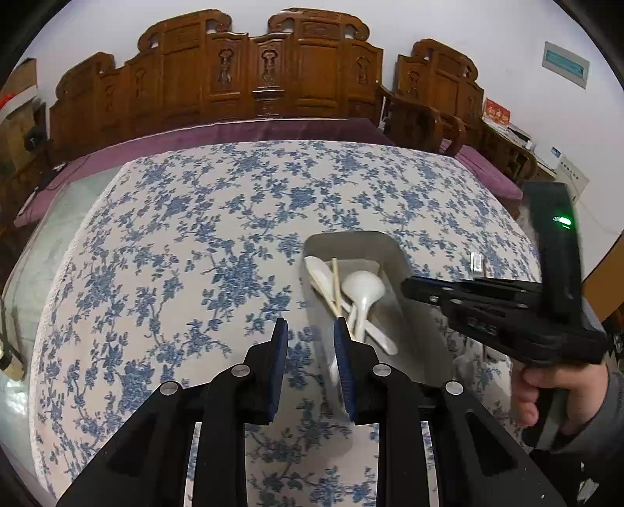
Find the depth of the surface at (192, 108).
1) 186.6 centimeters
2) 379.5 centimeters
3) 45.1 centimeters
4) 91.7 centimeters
4

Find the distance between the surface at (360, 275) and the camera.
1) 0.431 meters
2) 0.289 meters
2

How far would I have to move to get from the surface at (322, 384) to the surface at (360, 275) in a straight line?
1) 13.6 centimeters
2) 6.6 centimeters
1

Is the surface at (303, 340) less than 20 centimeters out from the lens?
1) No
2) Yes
1

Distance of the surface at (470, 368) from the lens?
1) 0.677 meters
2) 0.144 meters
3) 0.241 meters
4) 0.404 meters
3

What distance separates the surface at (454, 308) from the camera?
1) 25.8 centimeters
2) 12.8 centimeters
2

